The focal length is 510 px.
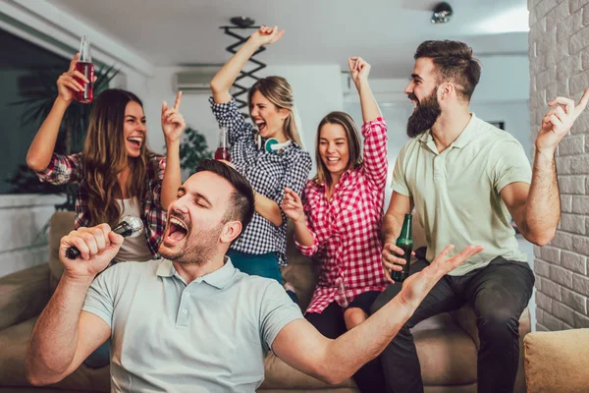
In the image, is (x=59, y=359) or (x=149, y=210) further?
(x=149, y=210)

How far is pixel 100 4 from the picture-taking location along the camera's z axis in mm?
4059

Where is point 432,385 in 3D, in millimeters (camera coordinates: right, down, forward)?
(543, 745, 2023)

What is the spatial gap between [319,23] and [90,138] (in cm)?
301

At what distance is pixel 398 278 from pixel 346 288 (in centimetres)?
43

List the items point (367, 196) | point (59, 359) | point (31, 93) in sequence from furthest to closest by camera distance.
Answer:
1. point (31, 93)
2. point (367, 196)
3. point (59, 359)

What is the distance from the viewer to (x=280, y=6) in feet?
14.0

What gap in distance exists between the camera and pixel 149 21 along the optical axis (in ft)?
14.8

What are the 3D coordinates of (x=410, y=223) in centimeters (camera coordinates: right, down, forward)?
(42, 10, 187)

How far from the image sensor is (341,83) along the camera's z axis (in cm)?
663

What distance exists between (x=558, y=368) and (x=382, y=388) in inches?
28.1

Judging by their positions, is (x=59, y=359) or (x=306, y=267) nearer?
(x=59, y=359)

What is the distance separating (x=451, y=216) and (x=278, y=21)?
126 inches

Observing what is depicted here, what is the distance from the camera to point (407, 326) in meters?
1.90

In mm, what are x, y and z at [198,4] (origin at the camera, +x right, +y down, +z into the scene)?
(-770, -1543, 4129)

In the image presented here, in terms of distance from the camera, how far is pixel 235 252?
2240 millimetres

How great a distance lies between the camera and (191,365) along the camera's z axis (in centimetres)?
126

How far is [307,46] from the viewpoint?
554 centimetres

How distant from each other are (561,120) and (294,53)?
4588mm

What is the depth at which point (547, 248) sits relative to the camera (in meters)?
2.51

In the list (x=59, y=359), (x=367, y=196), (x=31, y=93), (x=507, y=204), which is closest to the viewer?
(x=59, y=359)

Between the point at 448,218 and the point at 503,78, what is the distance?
533cm
